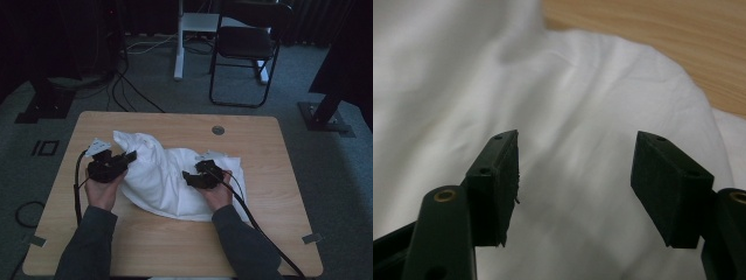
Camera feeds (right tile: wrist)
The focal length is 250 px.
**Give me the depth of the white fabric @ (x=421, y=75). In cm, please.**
I'd estimate 22 centimeters.

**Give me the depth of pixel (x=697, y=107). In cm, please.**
I'd estimate 19 centimeters.

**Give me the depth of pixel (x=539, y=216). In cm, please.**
I'd estimate 15 centimeters.

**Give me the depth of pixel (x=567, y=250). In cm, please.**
I'd estimate 14 centimeters.

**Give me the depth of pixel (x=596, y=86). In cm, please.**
I'd estimate 21 centimeters.

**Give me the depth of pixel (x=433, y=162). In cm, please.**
I'd estimate 18 centimeters.

